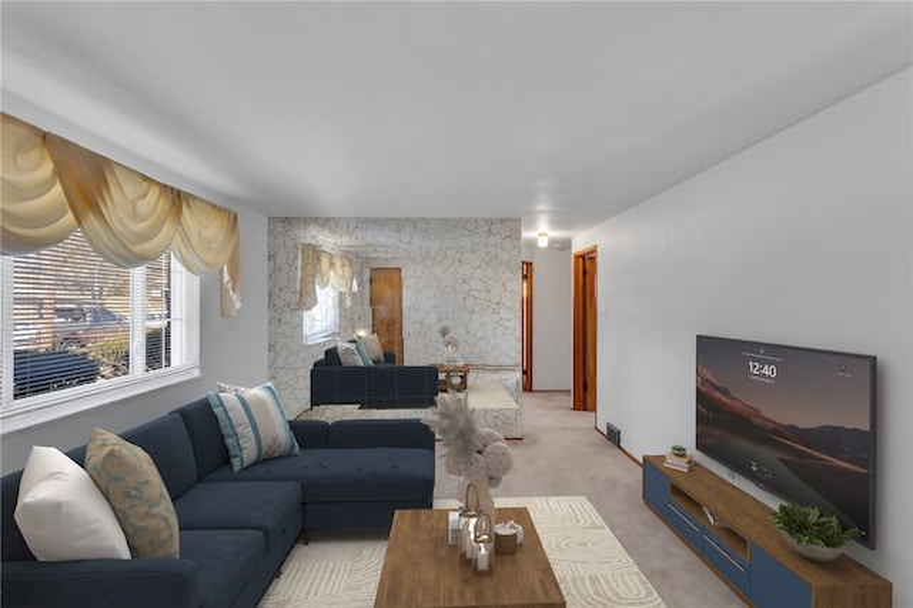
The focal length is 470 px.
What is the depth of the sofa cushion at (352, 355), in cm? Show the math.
Edges: (336, 345), (364, 365)
True size ≈ 38.0 cm
Size in the image = √((364 - 336)² + (365 - 345)²) = 34 px
Distance = focal length · true size / size in the image = 470 · 38.0 / 34 = 525.3 cm
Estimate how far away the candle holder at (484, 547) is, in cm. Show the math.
Edges: (483, 513), (483, 573)
True size ≈ 25.6 cm
Size in the image = 573 - 513 = 60 px
Distance = focal length · true size / size in the image = 470 · 25.6 / 60 = 200.5 cm
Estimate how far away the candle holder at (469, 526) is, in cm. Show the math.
Edges: (473, 484), (464, 559)
True size ≈ 33.5 cm
Size in the image = √((473 - 464)² + (559 - 484)²) = 76 px
Distance = focal length · true size / size in the image = 470 · 33.5 / 76 = 207.2 cm
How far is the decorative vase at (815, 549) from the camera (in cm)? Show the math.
Edges: (779, 533), (844, 548)
True size ≈ 29.6 cm
Size in the image = √((844 - 779)² + (548 - 533)²) = 67 px
Distance = focal length · true size / size in the image = 470 · 29.6 / 67 = 207.6 cm
